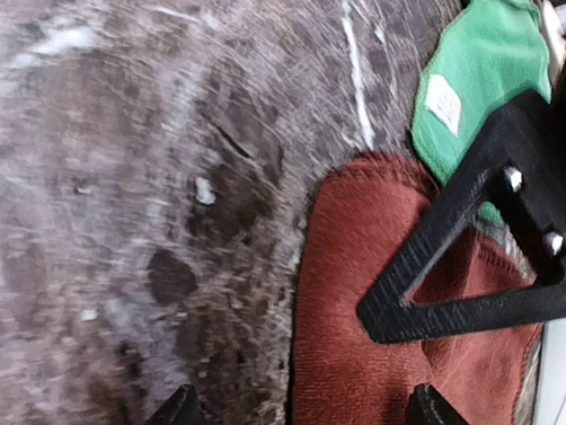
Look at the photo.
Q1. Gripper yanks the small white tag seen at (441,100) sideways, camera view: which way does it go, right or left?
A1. Left.

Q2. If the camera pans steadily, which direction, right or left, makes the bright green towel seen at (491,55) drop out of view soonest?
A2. Left.

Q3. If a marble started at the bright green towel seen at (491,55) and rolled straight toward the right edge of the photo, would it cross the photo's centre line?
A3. No.

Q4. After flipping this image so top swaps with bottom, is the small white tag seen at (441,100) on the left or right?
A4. Right.

